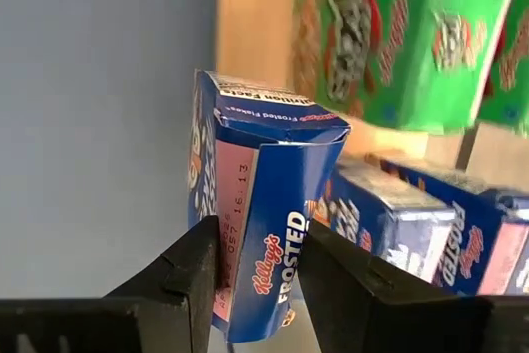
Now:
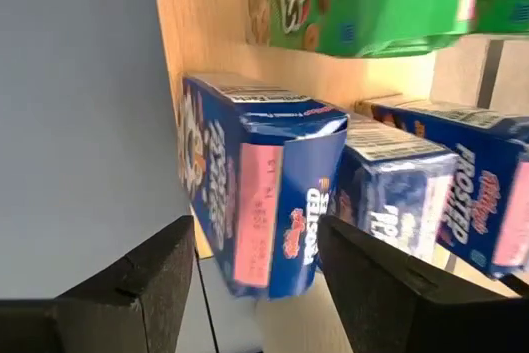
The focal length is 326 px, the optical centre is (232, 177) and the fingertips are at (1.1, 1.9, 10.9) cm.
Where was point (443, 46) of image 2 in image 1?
[456, 132]
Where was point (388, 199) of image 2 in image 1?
[402, 240]
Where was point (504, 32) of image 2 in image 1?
[501, 122]
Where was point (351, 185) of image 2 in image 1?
[375, 226]
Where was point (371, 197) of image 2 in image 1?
[390, 237]
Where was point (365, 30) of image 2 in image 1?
[404, 113]
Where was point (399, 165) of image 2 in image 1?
[413, 214]
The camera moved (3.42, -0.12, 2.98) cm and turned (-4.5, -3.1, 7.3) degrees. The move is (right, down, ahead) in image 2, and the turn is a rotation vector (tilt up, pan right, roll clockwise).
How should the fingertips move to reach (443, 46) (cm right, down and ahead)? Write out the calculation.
In image 1: (456, 132)
Lens distortion: small
With the camera's turn undone = (456, 132) rotated by (4.5, 3.1, -7.3) degrees = (478, 72)
Parallax in x = 478 - 443 = 35 px
Pixels from centre = 478 - 232 = 246 px
Depth = (focal length × move right - pixels from centre × move ahead) / parallax = (326 × 3.42 - 246 × 2.98) / 35 = (1114.92 - 733.08) / 35 = 381.84 / 35 = 10.9 cm
Right of the camera = (x - centre x) × depth / focal length = (443 - 232) × 10.9 / 326 = 7.1 cm
Down from the camera = (y - centre y) × depth / focal length = (46 - 177) × 10.9 / 326 = -4.4 cm
From the fingertips = (right, down, depth) - fingertips = (7.1, -4.4, 10.9) - (1.1, 1.9, 10.9) = (6.0, -6.3, 0.0) cm
Between the fingers? no
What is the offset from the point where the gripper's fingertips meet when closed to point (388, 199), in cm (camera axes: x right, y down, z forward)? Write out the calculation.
In image 1: (402, 240)
Lens distortion: small
With the camera's turn undone = (402, 240) rotated by (4.5, 3.1, -7.3) degrees = (429, 192)
Parallax in x = 429 - 388 = 41 px
Pixels from centre = 429 - 232 = 197 px
Depth = (focal length × move right - pixels from centre × move ahead) / parallax = (326 × 3.42 - 197 × 2.98) / 41 = (1114.92 - 587.06) / 41 = 527.86 / 41 = 12.9 cm
Right of the camera = (x - centre x) × depth / focal length = (388 - 232) × 12.9 / 326 = 6.2 cm
Down from the camera = (y - centre y) × depth / focal length = (199 - 177) × 12.9 / 326 = 0.9 cm
From the fingertips = (right, down, depth) - fingertips = (6.2, 0.9, 12.9) - (1.1, 1.9, 10.9) = (5.1, -1.0, 2.0) cm
Between the fingers? no
